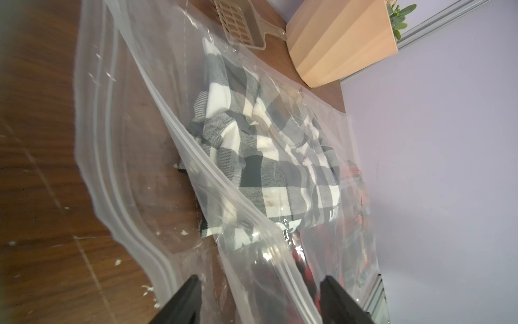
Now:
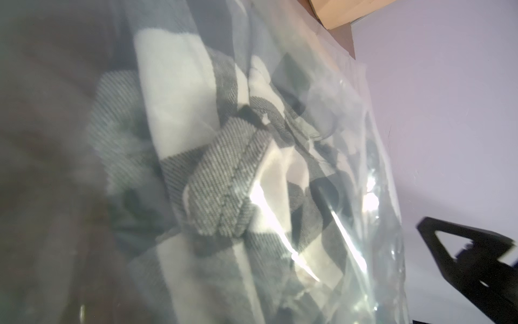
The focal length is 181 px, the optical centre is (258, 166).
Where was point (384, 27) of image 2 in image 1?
[365, 81]
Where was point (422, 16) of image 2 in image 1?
[393, 75]
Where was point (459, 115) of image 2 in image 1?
[431, 152]
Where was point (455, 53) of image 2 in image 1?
[421, 103]
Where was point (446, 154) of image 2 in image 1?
[424, 185]
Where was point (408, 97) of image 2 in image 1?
[388, 136]
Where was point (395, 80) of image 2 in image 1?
[376, 122]
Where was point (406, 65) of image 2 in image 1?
[384, 111]
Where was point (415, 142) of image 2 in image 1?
[397, 175]
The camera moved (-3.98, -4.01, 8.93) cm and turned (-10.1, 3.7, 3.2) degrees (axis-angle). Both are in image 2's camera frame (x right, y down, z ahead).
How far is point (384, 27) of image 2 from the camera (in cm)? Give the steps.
Same point in image 1: (365, 81)
Lens distortion: small, but non-square pixels can throw off triangulation
Depth by eye ~ 52.0 cm
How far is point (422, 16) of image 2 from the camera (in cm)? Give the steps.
Same point in image 1: (393, 75)
Lens distortion: small, but non-square pixels can throw off triangulation
Depth by eye ~ 47.3 cm
